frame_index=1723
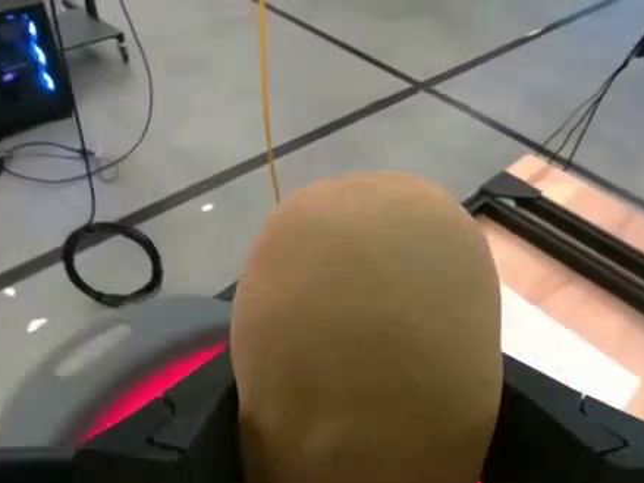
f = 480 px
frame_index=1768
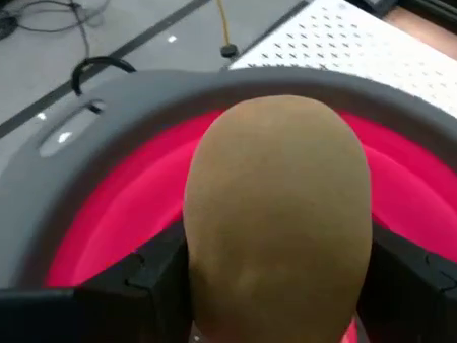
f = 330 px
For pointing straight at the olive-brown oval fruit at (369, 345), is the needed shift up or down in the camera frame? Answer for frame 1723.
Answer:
up
